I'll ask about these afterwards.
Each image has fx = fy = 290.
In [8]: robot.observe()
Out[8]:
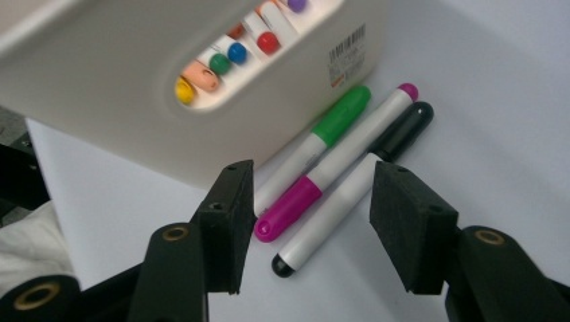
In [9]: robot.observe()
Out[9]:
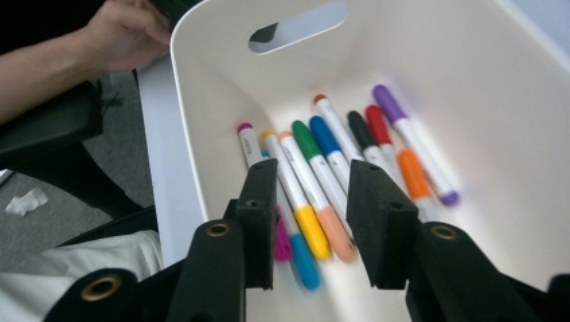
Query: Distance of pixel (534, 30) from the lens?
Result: Judging by eye, pixel (534, 30) is 15.5 cm from the camera.
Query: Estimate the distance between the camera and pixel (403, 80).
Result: Measured from the camera, pixel (403, 80) is 27.5 cm away.
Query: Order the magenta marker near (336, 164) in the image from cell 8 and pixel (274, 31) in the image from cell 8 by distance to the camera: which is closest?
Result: The magenta marker near (336, 164) in the image from cell 8 and pixel (274, 31) in the image from cell 8 differ in depth, and the closer of them is the magenta marker near (336, 164) in the image from cell 8.
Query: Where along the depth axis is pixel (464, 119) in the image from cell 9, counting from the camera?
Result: Judging by eye, pixel (464, 119) in the image from cell 9 is 22.7 cm from the camera.
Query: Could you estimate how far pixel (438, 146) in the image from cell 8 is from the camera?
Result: The estimated depth of pixel (438, 146) in the image from cell 8 from the camera is 17.9 cm.
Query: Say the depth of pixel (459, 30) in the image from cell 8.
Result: Along the camera's viewing axis, pixel (459, 30) in the image from cell 8 is 20.2 cm out.
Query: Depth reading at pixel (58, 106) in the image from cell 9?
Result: The scene depth at pixel (58, 106) in the image from cell 9 is 32.9 cm.
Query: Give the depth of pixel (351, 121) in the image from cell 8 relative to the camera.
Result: From where the picture was taken, pixel (351, 121) in the image from cell 8 is about 19.1 cm away.
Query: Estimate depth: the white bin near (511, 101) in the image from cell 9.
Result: Relative to the camera, the white bin near (511, 101) in the image from cell 9 sits at a depth of 18.0 cm.
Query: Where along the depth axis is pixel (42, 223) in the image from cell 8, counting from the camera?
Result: The range from the camera to pixel (42, 223) in the image from cell 8 is 32.6 cm.
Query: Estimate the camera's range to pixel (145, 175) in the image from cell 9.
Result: The z-distance from the camera to pixel (145, 175) in the image from cell 9 is 110.7 cm.
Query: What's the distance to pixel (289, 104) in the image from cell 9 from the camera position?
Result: Measured from the camera, pixel (289, 104) in the image from cell 9 is 30.0 cm away.
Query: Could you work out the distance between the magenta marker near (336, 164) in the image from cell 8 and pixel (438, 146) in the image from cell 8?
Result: From the magenta marker near (336, 164) in the image from cell 8 to pixel (438, 146) in the image from cell 8 it is 6.4 cm.
